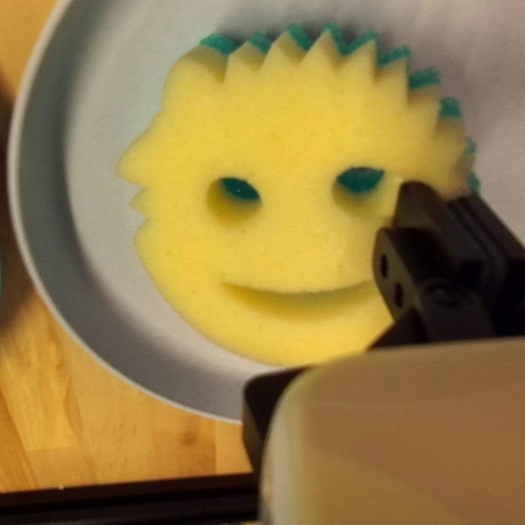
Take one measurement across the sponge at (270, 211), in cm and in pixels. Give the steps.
Actual span ≈ 10.2 cm
Opposite edges: (199, 333), (375, 34)
Span in the image = √((375 − 199)² + (333 − 34)²) = 347 px
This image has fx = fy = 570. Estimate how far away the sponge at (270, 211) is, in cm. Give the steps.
Distance = focal length × actual span / span in the image = 570 × 10.2 / 347 = 16.8 cm
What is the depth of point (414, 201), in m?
0.141
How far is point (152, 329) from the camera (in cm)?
25.5
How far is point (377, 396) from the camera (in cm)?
7.2
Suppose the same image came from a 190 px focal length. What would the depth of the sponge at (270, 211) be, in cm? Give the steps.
Distance = focal length × actual span / span in the image = 190 × 10.2 / 347 = 5.6 cm
